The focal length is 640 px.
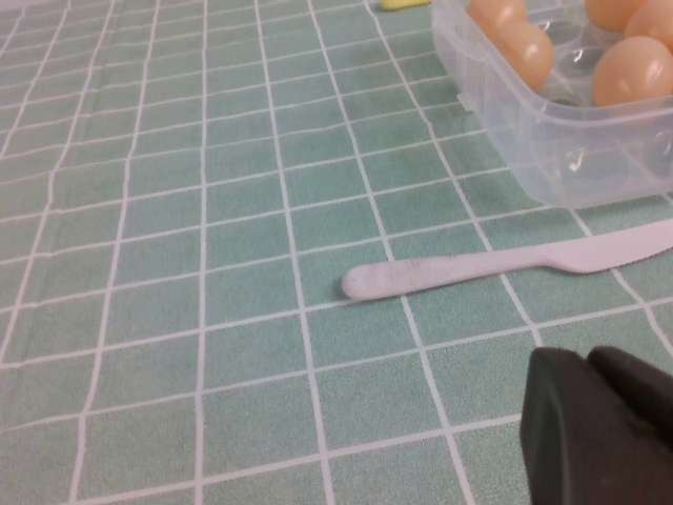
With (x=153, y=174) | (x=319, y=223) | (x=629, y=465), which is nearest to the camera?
(x=629, y=465)

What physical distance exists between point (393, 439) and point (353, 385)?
31mm

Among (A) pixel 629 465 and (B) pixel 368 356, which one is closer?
(A) pixel 629 465

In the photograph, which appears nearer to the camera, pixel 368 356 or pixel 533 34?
pixel 368 356

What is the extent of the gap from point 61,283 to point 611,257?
283 mm

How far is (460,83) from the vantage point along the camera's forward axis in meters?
0.418

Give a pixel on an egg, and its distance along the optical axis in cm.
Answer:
[527, 53], 40.0 cm

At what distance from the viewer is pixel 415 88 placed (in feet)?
1.482

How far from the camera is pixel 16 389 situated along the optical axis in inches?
11.71

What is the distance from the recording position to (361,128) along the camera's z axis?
42.4 cm

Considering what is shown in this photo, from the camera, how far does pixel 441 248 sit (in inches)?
12.80

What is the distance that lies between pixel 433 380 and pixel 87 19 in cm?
57.9

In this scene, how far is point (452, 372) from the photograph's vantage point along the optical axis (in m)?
0.267

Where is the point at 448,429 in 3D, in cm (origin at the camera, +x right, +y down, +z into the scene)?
(4.2, 6.6, 24.8)

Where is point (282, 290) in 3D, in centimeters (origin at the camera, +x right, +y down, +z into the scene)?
(-2.8, 1.6, 31.9)

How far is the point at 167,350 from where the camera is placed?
301mm

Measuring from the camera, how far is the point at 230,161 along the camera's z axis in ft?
1.374
